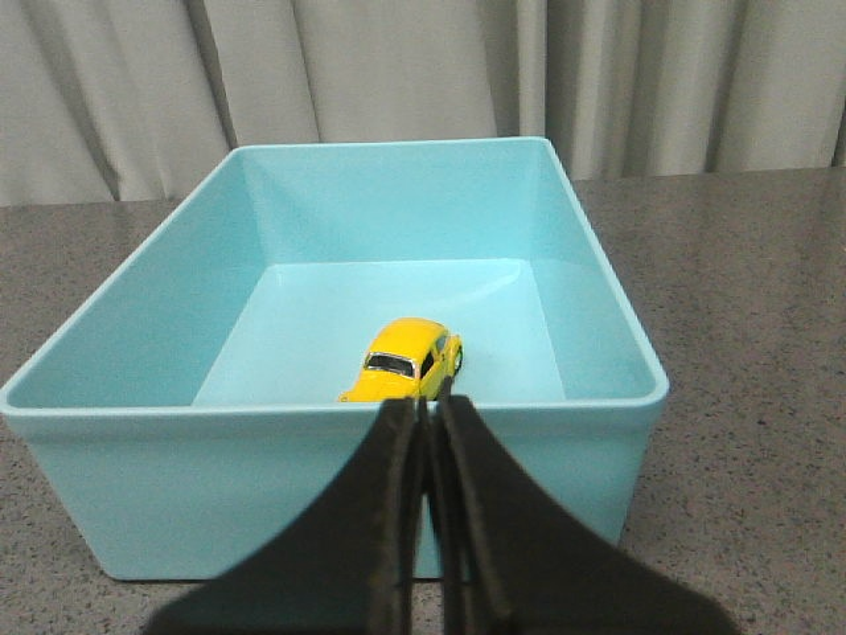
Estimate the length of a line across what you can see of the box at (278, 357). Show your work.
Real size ≈ 23.8 cm
Endpoints: (8, 382), (639, 324)
Size in pixels = sqrt((639 - 8)^2 + (382 - 324)^2) = 634 px
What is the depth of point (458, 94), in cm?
64.9
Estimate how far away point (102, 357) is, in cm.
29.3
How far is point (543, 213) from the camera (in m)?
0.460
